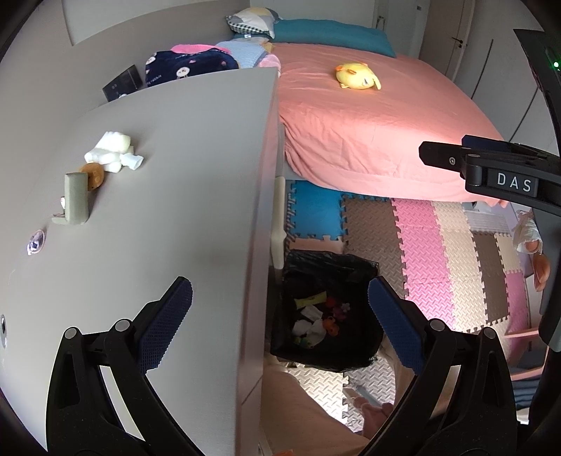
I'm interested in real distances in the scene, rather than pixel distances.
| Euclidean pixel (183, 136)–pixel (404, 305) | 26.9 cm |
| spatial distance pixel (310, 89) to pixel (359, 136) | 30.5 cm |
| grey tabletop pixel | (182, 182) |
